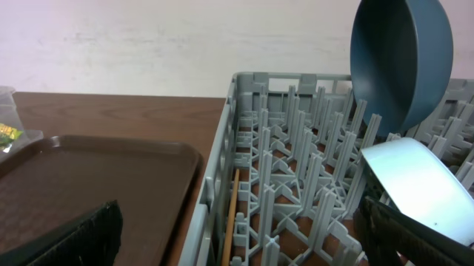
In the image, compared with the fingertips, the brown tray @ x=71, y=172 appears higher.
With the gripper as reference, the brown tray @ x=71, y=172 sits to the left.
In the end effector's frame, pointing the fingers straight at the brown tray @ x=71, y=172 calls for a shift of 25.1 centimeters to the left and 13.7 centimeters down.
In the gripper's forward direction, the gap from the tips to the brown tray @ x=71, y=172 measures 23.2 centimeters.
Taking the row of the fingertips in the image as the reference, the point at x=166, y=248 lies below it.
